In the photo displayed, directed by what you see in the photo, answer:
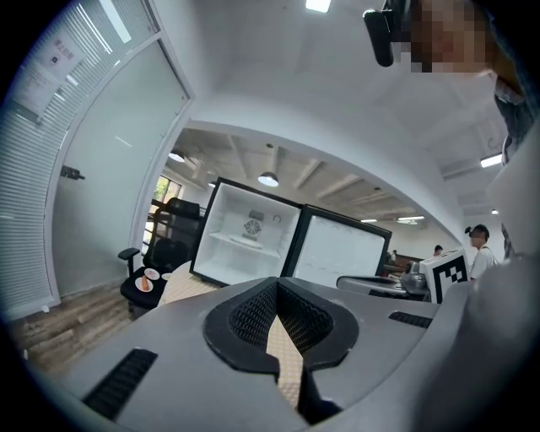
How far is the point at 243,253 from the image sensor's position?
718 millimetres

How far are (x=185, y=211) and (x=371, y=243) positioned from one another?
4.951ft

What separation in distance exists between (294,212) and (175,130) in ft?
5.747

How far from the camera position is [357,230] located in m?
0.463

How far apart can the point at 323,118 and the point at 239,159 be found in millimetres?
3008

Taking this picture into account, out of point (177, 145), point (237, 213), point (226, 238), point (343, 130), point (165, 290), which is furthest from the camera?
point (177, 145)

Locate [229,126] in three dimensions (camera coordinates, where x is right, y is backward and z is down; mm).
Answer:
(-531, -1353, -1115)

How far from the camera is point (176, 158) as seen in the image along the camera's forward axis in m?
2.979

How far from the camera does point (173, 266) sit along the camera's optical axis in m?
0.983

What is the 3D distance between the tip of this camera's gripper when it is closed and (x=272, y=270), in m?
0.572

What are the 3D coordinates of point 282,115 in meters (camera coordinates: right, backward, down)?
(0.123, -1.391, -1.295)

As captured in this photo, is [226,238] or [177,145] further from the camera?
[177,145]

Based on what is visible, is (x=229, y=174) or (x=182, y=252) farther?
(x=229, y=174)

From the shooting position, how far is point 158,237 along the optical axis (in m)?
0.961

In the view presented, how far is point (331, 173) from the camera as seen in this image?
3.592m

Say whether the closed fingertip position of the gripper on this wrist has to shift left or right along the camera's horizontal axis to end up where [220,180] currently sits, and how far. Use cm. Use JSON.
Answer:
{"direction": "left", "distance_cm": 23.7}

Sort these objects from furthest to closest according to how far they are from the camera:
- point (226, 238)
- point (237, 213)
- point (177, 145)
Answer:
1. point (177, 145)
2. point (237, 213)
3. point (226, 238)

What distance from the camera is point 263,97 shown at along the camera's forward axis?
141.4cm

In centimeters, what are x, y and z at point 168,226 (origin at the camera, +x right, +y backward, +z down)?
(-102.3, -104.7, 10.7)

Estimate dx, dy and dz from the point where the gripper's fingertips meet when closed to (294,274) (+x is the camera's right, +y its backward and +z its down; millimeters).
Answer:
(76, -363, 180)

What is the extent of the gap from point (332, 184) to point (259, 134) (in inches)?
132.60

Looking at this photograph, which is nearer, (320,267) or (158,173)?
(320,267)

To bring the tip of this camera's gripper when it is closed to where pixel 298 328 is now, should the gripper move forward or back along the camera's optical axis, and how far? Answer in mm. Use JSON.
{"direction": "back", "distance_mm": 38}

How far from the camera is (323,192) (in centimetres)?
422.8

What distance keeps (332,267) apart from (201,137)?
168.46 inches

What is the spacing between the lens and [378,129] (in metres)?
1.469

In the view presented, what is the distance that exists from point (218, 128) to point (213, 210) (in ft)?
4.928
